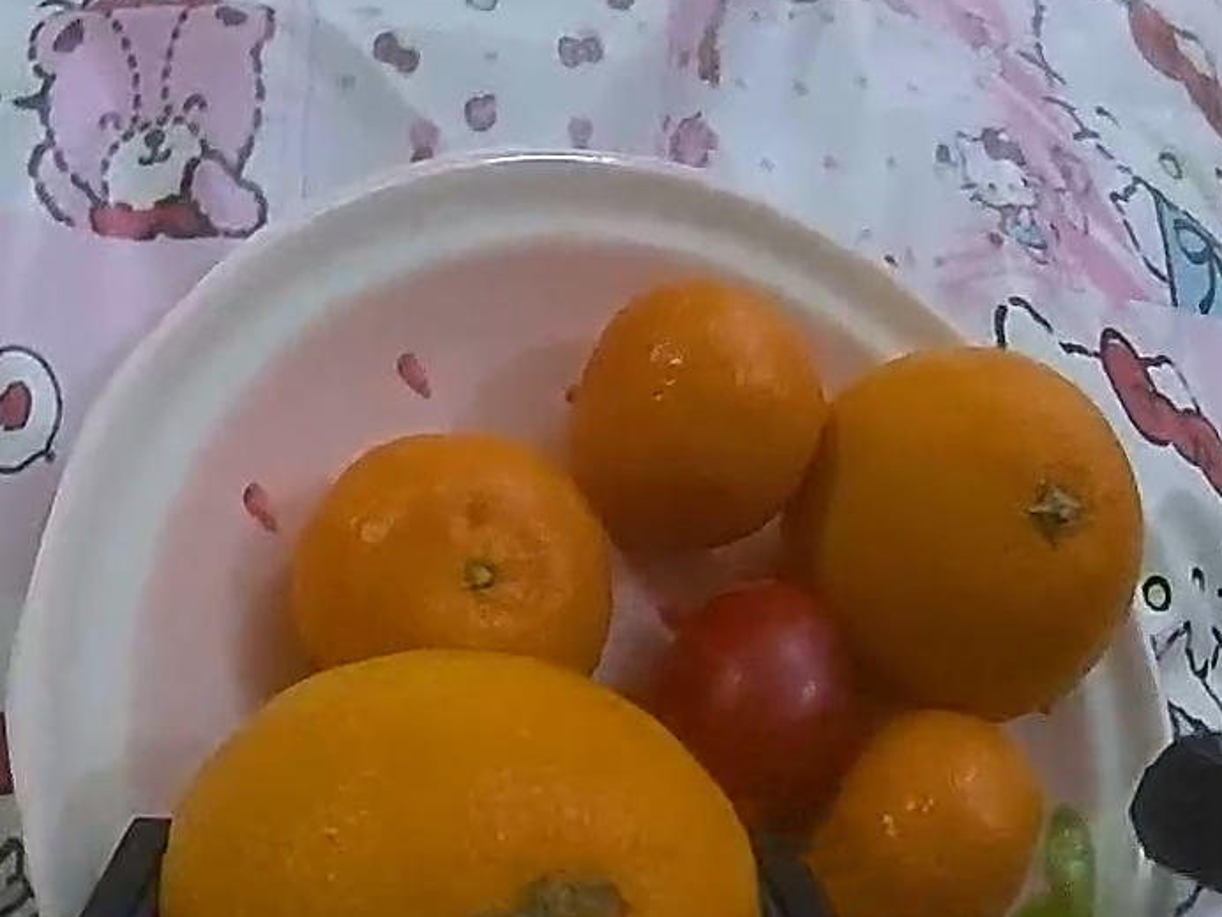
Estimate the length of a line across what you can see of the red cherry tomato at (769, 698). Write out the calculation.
True span ~ 3.5 cm
Edge pixels: (694, 610), (840, 780)
Span in the image = sqrt((840 - 694)**2 + (780 - 610)**2) = 224 px
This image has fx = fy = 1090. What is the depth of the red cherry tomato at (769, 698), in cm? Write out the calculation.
Depth = focal length * true span / span in the image = 1090 * 3.5 / 224 = 17.0 cm
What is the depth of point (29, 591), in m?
0.127
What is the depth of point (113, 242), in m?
0.161
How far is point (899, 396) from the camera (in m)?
0.161
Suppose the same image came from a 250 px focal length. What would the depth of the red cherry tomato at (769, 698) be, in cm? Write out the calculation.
Depth = focal length * true span / span in the image = 250 * 3.5 / 224 = 3.9 cm
